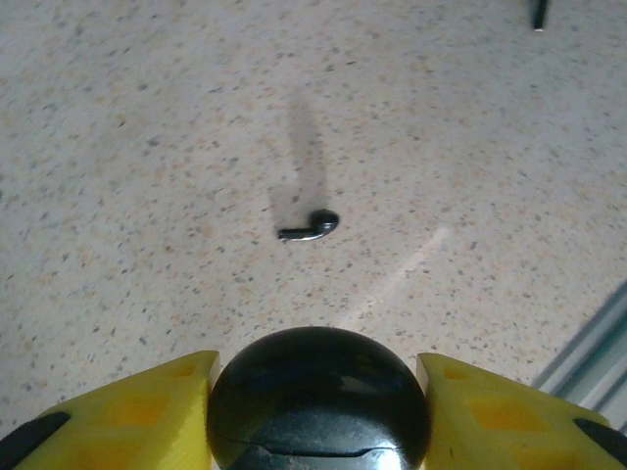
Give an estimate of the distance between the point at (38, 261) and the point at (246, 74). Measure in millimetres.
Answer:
About 133 mm
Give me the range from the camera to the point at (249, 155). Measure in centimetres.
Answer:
About 19.3 cm
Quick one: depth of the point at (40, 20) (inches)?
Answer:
About 6.6 in
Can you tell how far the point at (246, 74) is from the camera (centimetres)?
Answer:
About 19.0 cm
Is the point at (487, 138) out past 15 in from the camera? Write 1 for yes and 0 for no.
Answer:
0
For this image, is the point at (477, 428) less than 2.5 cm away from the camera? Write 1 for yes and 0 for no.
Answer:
0
